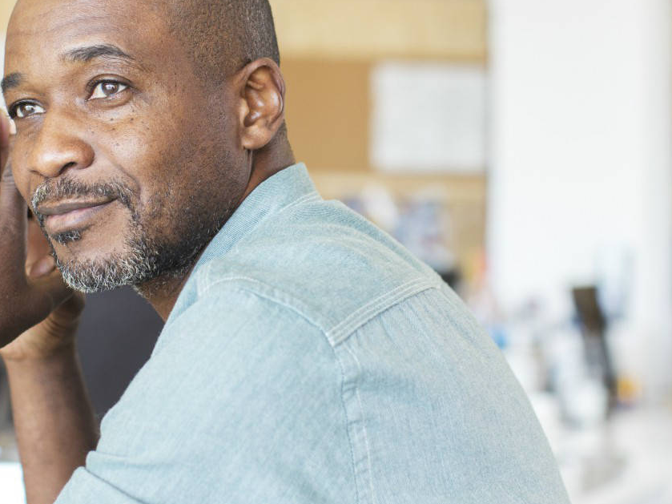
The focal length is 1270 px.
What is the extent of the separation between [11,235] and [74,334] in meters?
0.23

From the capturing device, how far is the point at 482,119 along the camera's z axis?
7446 millimetres

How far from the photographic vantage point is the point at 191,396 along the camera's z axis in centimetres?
72

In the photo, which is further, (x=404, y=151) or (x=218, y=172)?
(x=404, y=151)

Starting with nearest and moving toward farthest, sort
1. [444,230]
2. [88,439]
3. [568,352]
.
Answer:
[88,439]
[568,352]
[444,230]

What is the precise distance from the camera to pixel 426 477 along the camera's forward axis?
0.75m

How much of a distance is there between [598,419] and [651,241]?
1.40 metres

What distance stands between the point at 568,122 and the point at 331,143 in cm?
277

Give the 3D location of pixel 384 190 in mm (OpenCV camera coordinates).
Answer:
(272, -353, 7333)

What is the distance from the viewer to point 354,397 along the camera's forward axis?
28.6 inches

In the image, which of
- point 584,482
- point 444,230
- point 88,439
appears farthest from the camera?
point 444,230

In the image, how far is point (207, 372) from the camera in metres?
0.72

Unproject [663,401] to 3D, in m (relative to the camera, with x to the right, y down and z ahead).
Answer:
(1.12, 0.51, 4.44)

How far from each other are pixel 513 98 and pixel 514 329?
1.23 metres

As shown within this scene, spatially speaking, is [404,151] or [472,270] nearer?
[472,270]

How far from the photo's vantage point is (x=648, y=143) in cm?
443

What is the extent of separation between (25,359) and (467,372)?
53cm

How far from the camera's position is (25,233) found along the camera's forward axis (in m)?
0.97

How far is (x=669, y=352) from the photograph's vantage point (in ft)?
14.9

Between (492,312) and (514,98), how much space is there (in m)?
1.16

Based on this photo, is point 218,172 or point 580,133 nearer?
point 218,172

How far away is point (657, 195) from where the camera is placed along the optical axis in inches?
175

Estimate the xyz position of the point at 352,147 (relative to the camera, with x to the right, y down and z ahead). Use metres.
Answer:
(0.09, -0.60, 7.33)
